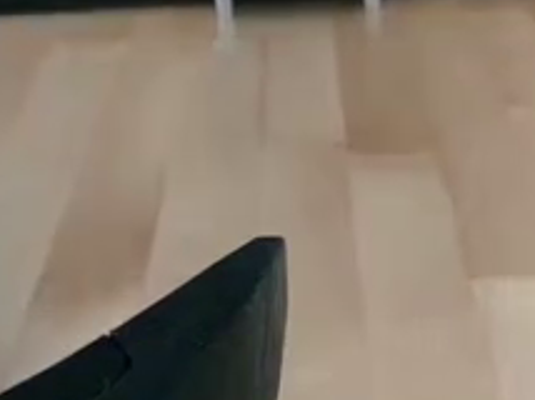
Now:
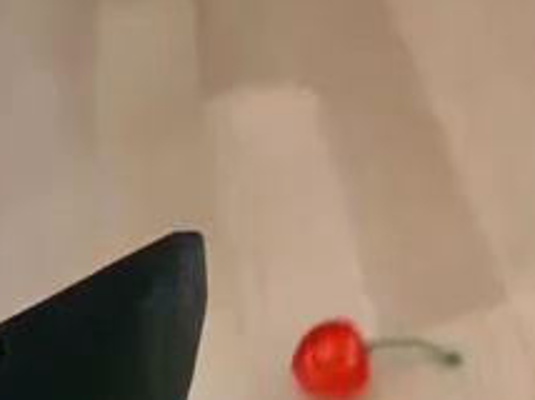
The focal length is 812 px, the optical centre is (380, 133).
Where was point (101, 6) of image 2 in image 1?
[355, 180]
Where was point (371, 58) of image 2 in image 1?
out of view
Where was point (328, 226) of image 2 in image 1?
out of view
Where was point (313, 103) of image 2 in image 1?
out of view
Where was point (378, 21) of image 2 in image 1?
out of view
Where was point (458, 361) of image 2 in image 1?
out of view
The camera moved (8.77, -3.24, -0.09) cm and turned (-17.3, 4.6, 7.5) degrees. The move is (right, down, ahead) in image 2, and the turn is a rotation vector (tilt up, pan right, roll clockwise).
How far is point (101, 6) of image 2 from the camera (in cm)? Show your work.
Same point in image 1: (355, 180)
Lens distortion: small
Without the rotation = (355, 180) rotated by (17.3, -4.6, -7.5) degrees = (278, -62)
Shift in x = 278 - 101 = 177 px
Pixels from centre = 278 - 380 = -102 px
Depth = (focal length * move right - pixels from centre * move ahead) / shift = (812 * 8.77 - (-102) * (-0.09)) / 177 = (7121.24 - 9.18) / 177 = 7112.06 / 177 = 40.2 cm
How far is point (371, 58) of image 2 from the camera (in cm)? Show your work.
Same point in image 1: out of view, so can't triangulate
Estimated depth ~ 36.7 cm
